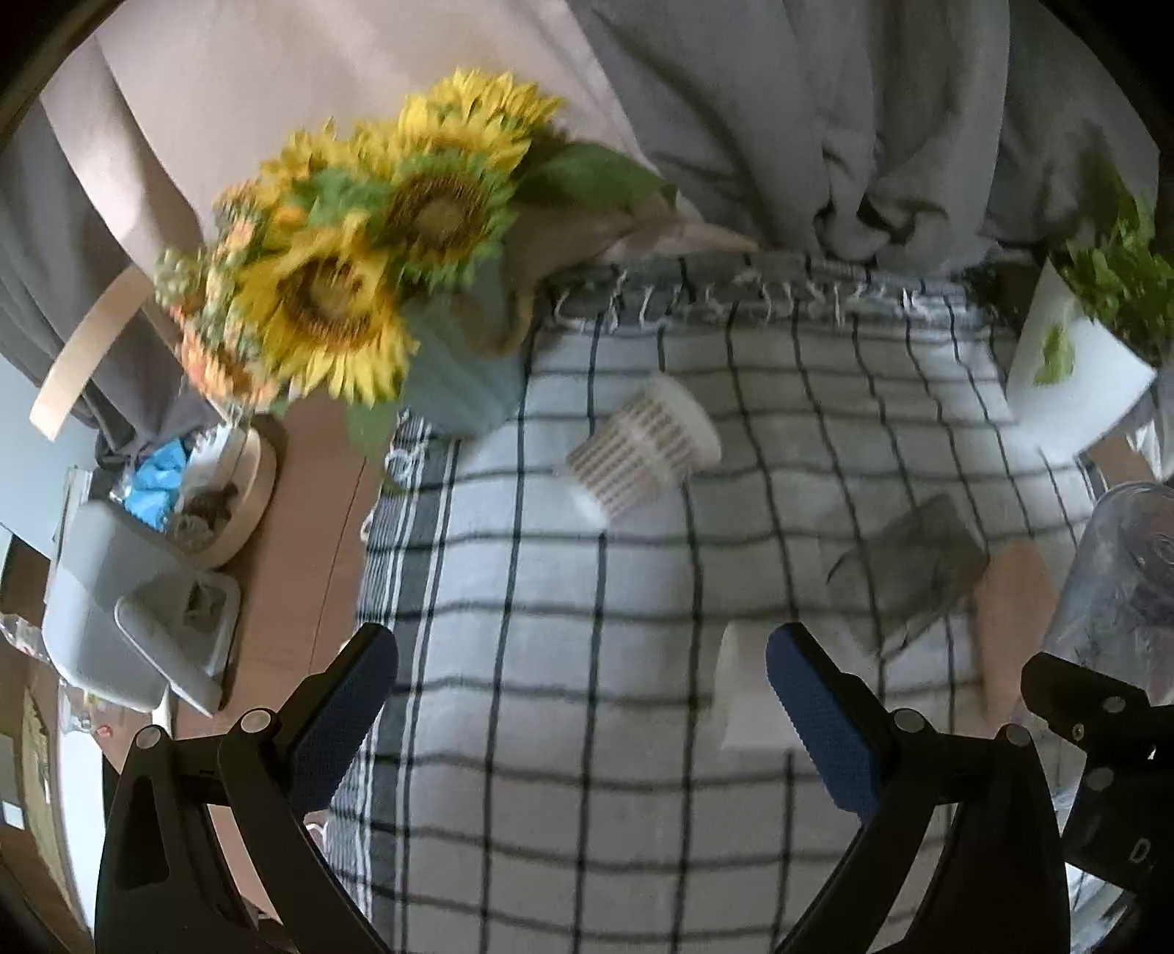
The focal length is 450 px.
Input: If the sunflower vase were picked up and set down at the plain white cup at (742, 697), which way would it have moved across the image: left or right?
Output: right
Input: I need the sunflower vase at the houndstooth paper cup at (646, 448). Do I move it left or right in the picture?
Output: right
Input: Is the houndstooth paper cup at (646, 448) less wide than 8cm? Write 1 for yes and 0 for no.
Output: 1
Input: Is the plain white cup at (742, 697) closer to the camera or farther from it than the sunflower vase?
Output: closer
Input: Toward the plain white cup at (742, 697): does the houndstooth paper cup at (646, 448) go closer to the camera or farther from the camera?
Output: closer
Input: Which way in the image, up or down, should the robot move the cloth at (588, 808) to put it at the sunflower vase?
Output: up
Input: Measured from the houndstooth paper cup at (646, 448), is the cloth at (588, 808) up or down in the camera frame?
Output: down
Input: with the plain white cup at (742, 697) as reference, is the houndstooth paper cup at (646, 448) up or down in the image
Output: up
